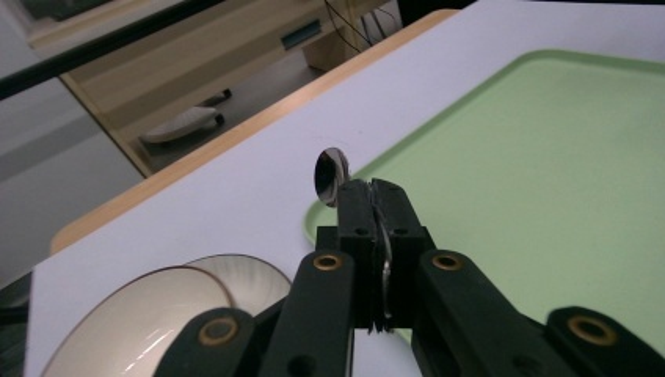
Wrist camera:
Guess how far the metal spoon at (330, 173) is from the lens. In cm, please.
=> Roughly 20.0 cm.
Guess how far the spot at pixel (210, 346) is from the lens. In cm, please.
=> Roughly 5.3 cm.
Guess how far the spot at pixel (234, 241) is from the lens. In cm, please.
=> Roughly 33.2 cm.
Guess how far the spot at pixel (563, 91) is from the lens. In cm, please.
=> Roughly 35.9 cm.
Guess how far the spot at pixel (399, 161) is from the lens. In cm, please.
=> Roughly 35.0 cm.
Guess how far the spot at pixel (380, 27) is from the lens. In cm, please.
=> Roughly 181.3 cm.
